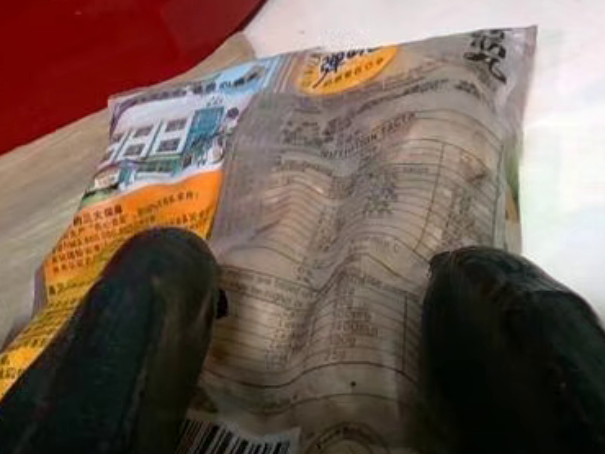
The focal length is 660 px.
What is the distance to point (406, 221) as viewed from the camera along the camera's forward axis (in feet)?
0.385

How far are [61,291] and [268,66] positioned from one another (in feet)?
0.255

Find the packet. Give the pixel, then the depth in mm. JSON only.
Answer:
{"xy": [313, 214], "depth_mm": 133}

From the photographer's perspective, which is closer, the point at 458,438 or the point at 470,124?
the point at 458,438

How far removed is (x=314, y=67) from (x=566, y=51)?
0.214 ft

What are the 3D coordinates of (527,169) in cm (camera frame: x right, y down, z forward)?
(4.7, -1.2, 14.0)

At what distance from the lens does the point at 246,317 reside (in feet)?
0.371

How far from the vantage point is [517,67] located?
15.3cm

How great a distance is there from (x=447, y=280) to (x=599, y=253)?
0.120 ft

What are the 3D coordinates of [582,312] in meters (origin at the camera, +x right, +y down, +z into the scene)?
(0.032, 0.010, 0.077)

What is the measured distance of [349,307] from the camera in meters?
0.105

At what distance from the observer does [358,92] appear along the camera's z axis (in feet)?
0.502

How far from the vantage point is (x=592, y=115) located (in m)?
0.147

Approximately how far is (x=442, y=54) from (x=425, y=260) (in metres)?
0.059

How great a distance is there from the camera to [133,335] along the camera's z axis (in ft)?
0.226

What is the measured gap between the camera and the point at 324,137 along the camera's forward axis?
154mm

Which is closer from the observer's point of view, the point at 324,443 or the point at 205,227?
the point at 324,443

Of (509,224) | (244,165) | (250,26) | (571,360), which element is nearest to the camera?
(571,360)
